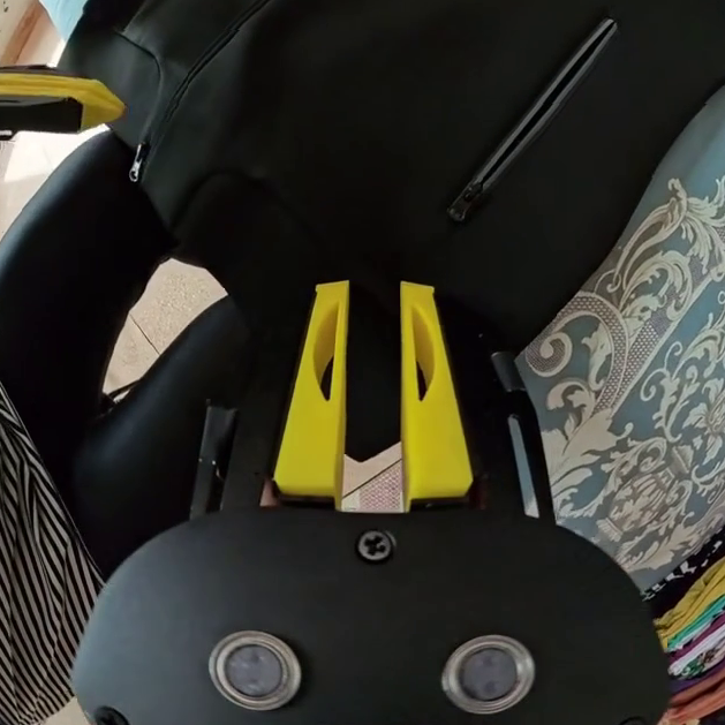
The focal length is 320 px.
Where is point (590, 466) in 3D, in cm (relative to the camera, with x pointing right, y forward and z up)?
(18.3, 22.2, -9.3)

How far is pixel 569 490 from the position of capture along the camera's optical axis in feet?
0.763

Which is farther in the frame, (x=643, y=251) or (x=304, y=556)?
(x=643, y=251)

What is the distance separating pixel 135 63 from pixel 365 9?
7.98 inches

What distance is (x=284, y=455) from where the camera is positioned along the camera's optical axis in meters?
0.070

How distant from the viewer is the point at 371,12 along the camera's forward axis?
0.367 feet

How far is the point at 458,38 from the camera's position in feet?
0.373

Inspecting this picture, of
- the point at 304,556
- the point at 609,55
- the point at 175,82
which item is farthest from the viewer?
the point at 175,82

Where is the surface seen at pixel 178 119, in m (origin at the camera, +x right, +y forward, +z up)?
(-0.135, 0.163, 0.163)

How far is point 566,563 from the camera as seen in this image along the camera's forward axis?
4.6cm

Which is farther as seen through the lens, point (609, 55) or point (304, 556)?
point (609, 55)

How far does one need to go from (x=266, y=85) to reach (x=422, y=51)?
97 mm

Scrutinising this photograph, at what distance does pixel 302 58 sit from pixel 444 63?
0.280 feet

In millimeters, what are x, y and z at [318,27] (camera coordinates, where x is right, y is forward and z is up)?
(-29, 121, 193)

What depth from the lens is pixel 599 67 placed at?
3.95 inches

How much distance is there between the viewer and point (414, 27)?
0.376ft

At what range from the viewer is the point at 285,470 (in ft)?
0.221

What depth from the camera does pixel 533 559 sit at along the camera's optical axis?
0.155 ft

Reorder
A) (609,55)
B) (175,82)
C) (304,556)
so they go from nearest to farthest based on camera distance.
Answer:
(304,556), (609,55), (175,82)

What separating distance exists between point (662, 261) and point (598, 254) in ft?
0.241

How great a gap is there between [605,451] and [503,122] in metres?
0.252

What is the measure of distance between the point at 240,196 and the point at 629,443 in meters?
0.350
